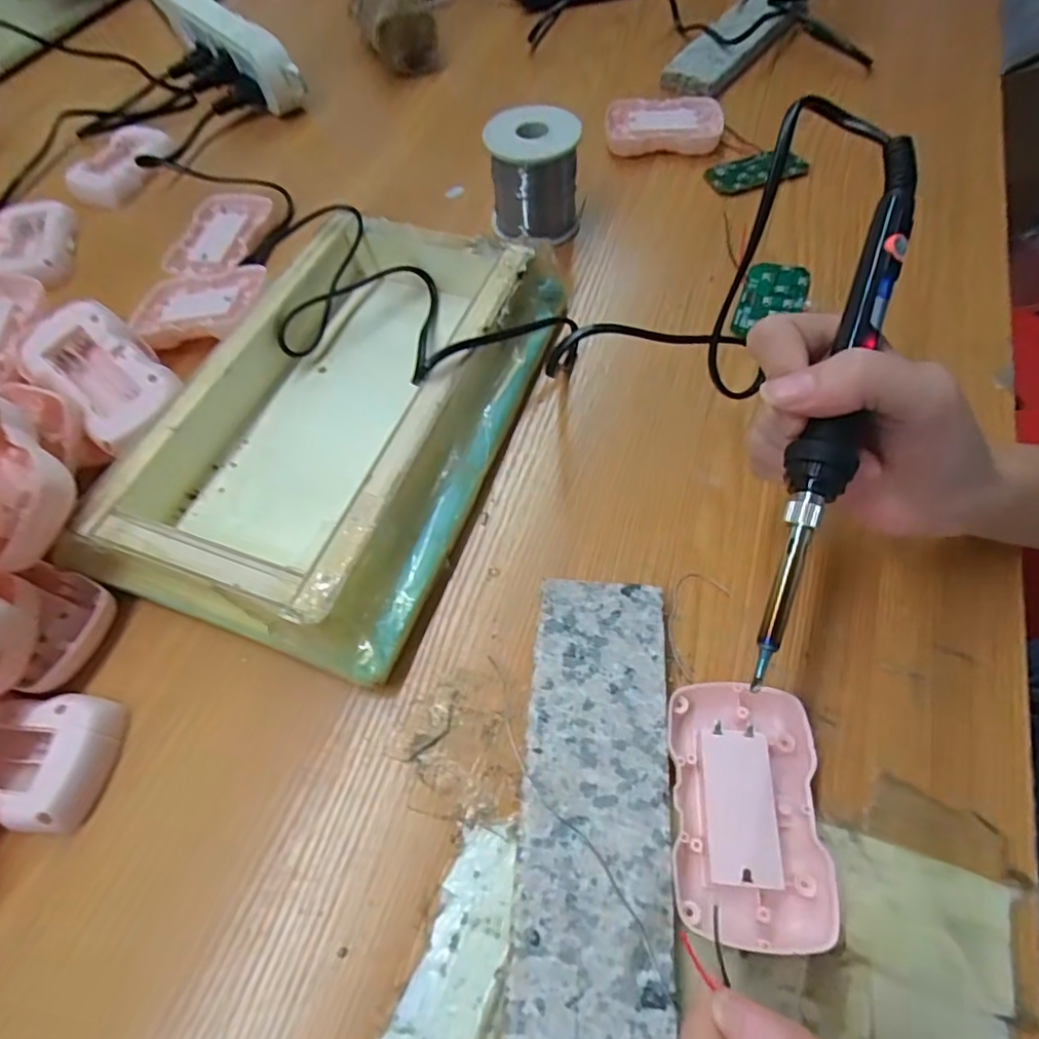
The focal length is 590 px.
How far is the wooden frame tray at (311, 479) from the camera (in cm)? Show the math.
Endpoints: (417, 227), (217, 627)
Actual size: about 24.2 cm
Size in the image = sqrt((417 - 217)^2 + (627 - 227)^2) = 447 px
Depth = focal length * actual size / size in the image = 590 * 24.2 / 447 = 31.9 cm
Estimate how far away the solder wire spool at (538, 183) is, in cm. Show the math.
Endpoints: (533, 104), (533, 239)
Actual size: about 9.2 cm
Size in the image = 239 - 104 = 135 px
Depth = focal length * actual size / size in the image = 590 * 9.2 / 135 = 40.2 cm
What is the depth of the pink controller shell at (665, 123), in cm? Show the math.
Endpoints: (605, 127), (724, 124)
Actual size: about 9.5 cm
Size in the image = sqrt((724 - 605)^2 + (127 - 124)^2) = 119 px
Depth = focal length * actual size / size in the image = 590 * 9.5 / 119 = 47.1 cm
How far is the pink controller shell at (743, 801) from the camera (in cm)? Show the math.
Endpoints: (746, 683), (757, 954)
Actual size: about 10.3 cm
Size in the image = sqrt((757 - 746)^2 + (954 - 683)^2) = 271 px
Depth = focal length * actual size / size in the image = 590 * 10.3 / 271 = 22.4 cm
